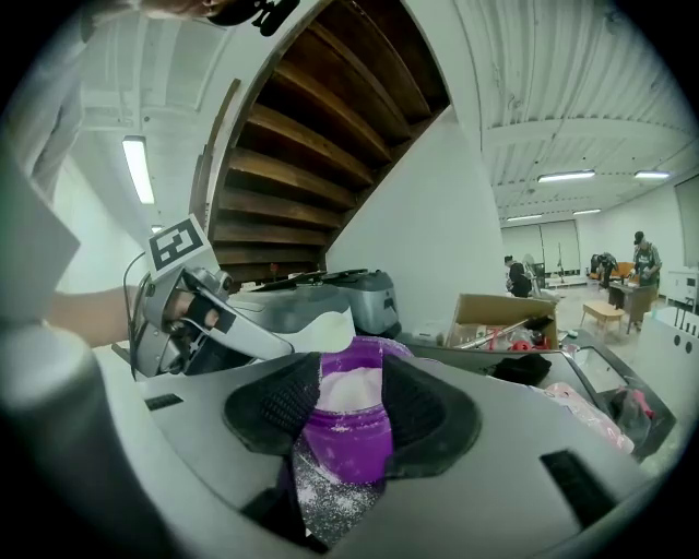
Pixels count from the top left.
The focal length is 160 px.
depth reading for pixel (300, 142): 83.1 centimetres
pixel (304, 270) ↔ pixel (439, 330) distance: 163.6 centimetres
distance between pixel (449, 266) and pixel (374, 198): 96.5 centimetres
